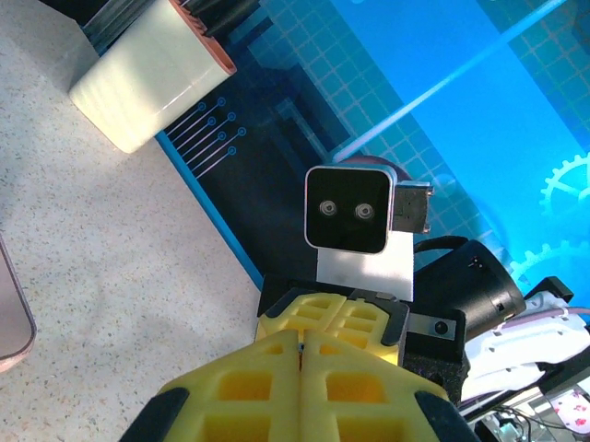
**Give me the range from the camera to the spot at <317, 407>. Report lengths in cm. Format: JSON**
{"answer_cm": 5.8}

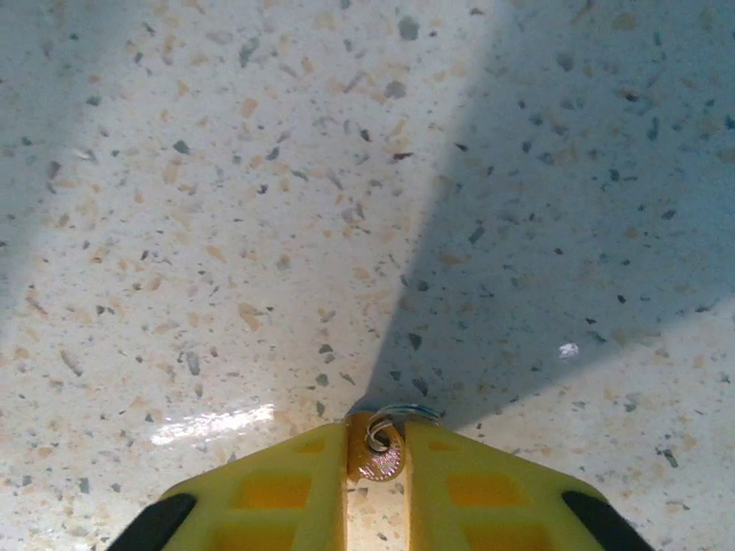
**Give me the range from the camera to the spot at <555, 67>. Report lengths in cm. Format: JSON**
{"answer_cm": 7.8}

